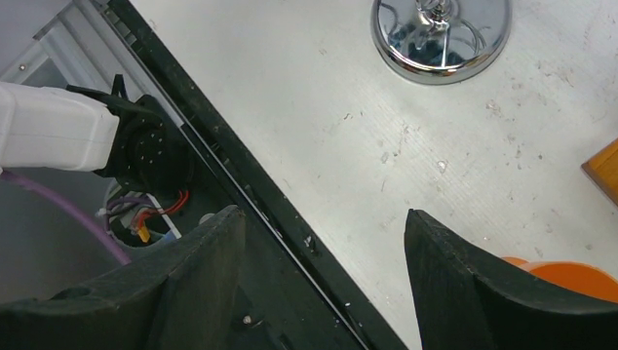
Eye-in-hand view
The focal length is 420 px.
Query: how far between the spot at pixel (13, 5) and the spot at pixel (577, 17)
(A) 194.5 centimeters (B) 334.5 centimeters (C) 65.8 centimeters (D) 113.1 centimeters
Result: C
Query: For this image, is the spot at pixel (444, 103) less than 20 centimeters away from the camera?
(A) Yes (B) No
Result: B
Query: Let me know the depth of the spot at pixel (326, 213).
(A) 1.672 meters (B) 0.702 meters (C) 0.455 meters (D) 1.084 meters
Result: C
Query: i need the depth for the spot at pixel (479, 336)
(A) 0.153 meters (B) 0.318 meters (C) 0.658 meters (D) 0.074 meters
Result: D
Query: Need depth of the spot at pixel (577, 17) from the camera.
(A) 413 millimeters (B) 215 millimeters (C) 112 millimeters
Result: A
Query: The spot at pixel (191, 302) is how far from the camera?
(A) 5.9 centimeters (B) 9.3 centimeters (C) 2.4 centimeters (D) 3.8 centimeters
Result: B
